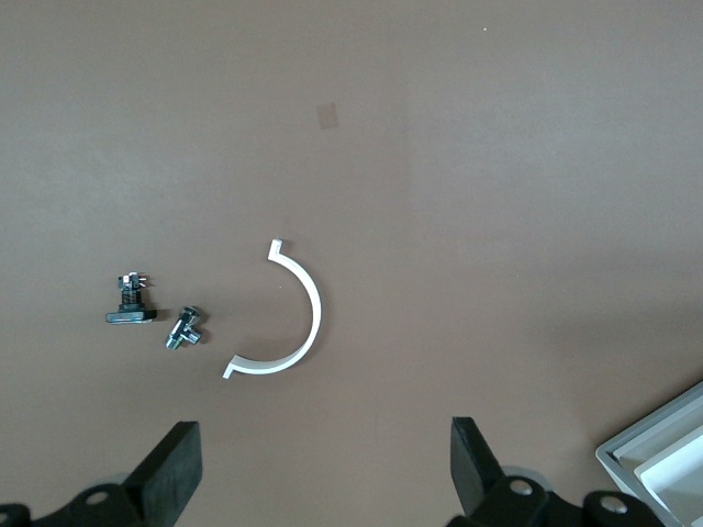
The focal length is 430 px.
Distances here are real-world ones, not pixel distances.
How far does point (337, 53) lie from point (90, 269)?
1.386 feet

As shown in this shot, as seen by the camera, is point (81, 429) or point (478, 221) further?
point (81, 429)

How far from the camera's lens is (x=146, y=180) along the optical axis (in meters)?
0.540

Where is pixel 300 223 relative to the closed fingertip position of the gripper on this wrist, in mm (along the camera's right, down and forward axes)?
(-59, -119, 378)

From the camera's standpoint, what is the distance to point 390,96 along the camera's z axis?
0.518 meters

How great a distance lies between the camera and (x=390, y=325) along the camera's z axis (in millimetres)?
558

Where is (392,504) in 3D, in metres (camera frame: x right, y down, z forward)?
(0.053, 0.333, 0.595)

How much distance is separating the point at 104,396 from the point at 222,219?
301 millimetres

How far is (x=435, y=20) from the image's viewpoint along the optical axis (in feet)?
1.654

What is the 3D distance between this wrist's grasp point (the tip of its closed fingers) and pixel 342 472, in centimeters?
48.1

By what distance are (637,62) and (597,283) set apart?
0.889ft

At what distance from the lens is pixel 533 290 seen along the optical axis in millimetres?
547

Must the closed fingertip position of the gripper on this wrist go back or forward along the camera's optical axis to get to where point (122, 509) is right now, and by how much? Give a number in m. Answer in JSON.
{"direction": "back", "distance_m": 0.066}

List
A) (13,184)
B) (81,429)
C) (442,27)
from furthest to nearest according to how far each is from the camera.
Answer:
(81,429) > (13,184) > (442,27)

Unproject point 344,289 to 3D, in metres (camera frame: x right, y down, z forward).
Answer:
(-0.014, 0.027, 0.553)

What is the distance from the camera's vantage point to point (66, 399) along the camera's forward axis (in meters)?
0.586

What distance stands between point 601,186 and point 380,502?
1.688 feet

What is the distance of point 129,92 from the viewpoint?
525 mm

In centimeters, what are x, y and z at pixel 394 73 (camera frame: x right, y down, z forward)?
(4.8, -23.7, 51.4)

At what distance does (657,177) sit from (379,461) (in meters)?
0.515

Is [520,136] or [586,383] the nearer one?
[520,136]

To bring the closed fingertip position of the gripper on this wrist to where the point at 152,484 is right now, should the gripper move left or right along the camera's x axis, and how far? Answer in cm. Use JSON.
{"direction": "left", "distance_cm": 4.5}

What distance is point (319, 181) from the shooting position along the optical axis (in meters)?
0.535

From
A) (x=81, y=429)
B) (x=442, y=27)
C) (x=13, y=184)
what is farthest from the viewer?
(x=81, y=429)

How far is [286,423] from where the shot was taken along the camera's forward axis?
0.582 m

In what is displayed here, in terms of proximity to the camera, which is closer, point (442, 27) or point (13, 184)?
point (442, 27)

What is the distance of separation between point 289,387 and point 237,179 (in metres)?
0.281
